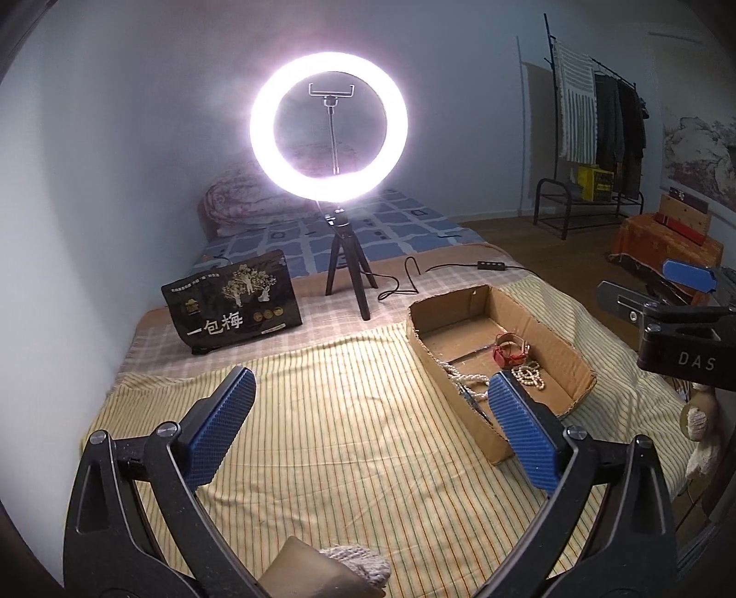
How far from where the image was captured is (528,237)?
1687 mm

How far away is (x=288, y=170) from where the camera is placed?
1.354 ft

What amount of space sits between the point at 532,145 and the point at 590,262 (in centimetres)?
112.9

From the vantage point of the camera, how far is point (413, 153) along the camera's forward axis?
5.535 feet

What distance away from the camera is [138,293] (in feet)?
1.817

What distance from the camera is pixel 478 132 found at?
169.5 centimetres

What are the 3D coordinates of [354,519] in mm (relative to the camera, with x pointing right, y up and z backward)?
(-14, -235, -220)

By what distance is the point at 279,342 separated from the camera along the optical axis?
48.3 cm

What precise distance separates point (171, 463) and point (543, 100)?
2726mm

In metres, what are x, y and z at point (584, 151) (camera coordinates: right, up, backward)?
(1.632, 1.044, -1.476)

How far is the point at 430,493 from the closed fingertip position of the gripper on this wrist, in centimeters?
22.0

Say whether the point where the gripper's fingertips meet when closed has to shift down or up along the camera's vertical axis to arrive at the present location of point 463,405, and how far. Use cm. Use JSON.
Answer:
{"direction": "down", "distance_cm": 9.4}

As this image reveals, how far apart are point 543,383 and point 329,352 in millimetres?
332

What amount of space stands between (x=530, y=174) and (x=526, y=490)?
7.881 feet

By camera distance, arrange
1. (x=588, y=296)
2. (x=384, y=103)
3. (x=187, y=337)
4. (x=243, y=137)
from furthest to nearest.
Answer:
(x=243, y=137), (x=588, y=296), (x=187, y=337), (x=384, y=103)

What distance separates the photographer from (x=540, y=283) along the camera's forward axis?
0.550 m

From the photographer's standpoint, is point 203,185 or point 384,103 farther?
point 203,185

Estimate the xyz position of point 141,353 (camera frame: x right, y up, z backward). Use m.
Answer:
(-0.491, -0.136, -0.456)

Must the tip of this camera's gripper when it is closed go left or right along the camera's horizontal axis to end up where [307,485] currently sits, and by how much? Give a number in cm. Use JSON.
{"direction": "left", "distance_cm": 6.8}

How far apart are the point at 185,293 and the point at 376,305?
364mm

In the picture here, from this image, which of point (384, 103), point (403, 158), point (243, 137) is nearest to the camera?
point (384, 103)

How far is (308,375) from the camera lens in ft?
1.342

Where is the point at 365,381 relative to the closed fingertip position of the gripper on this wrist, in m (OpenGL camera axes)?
(-0.003, -0.095, -0.261)

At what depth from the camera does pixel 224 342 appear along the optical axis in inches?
18.44

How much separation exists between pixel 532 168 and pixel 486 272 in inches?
76.37

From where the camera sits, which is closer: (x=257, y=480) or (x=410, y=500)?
(x=410, y=500)

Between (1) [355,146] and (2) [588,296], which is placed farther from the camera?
(2) [588,296]
